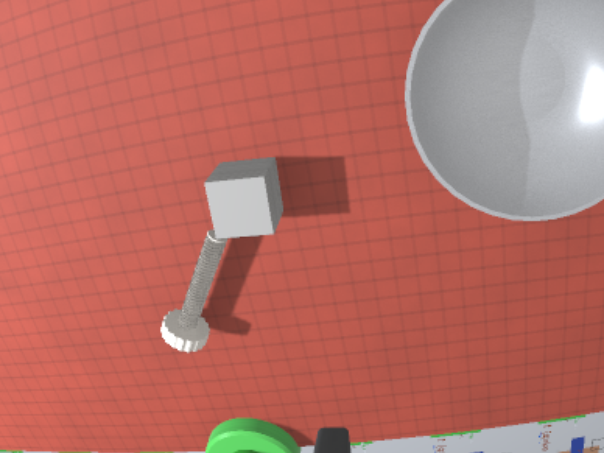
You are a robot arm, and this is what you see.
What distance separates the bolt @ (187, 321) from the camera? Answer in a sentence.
It's 17 inches away.
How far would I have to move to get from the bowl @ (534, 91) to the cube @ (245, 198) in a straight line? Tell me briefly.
roughly 8 inches
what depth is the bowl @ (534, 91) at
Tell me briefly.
Somewhere near 14 inches.
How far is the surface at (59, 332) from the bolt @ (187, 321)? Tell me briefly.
6 inches or so.
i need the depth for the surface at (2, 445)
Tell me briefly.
23 inches from the camera.
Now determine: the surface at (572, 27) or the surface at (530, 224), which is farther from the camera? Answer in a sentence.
It would be the surface at (530, 224).
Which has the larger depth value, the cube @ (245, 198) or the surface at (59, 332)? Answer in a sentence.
The surface at (59, 332) is further away.
